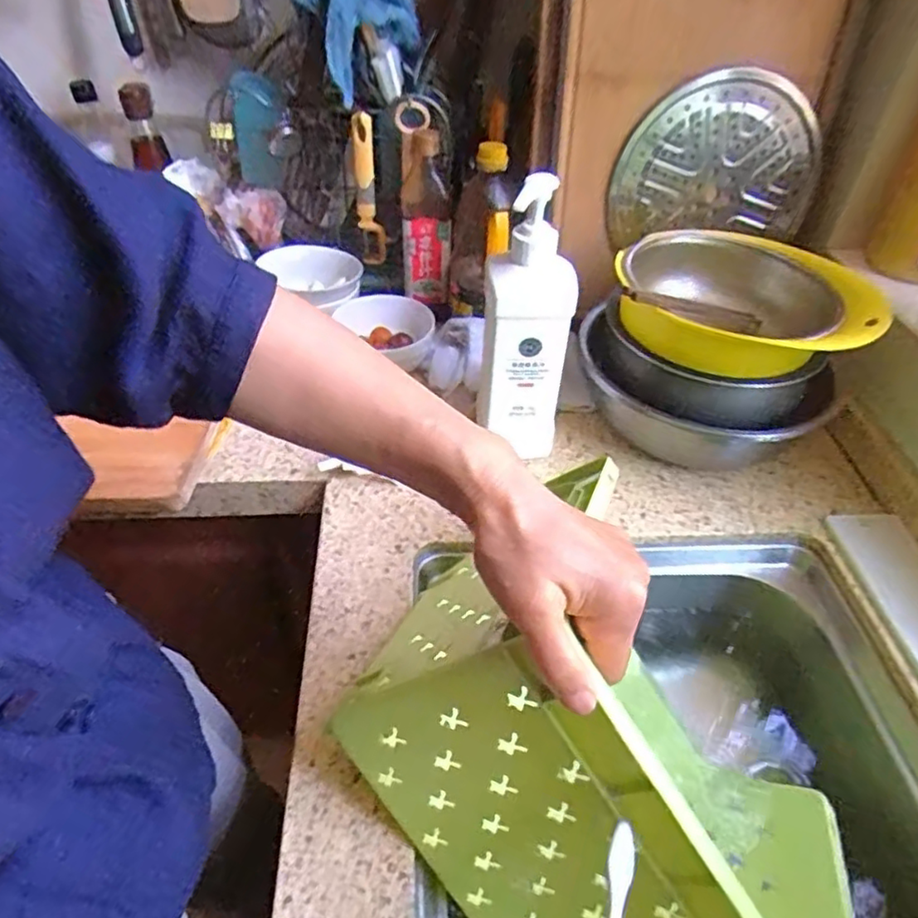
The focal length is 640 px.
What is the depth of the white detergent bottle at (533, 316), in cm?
63.0
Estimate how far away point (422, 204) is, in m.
0.791
